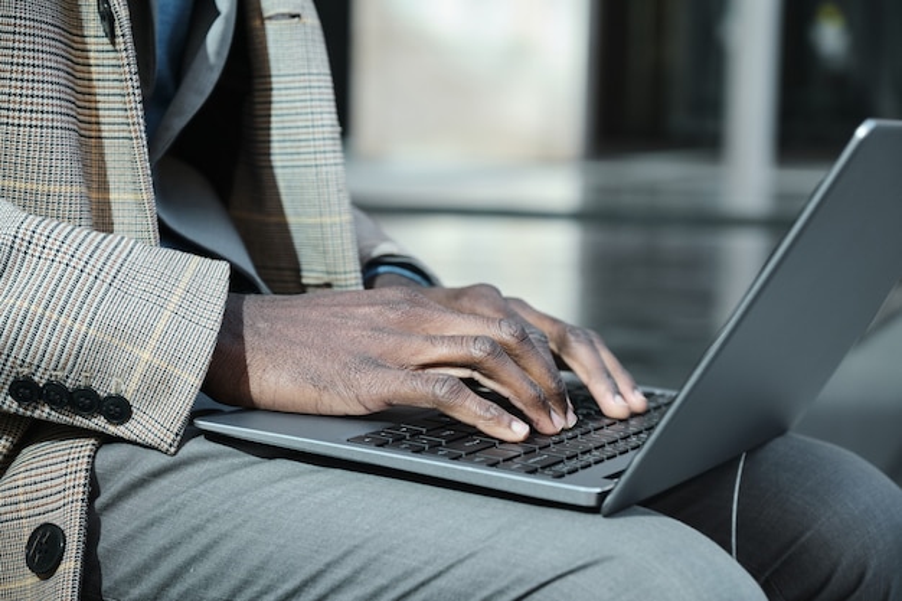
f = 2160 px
Longest side of the black button at pixel (45, 549) — how long, in cm?
=> ~2.6 centimeters
Say how far the laptop keyboard at pixel (530, 450) is from the black button at pixel (45, 549). I need it in cm.
=> ~23.4 centimeters
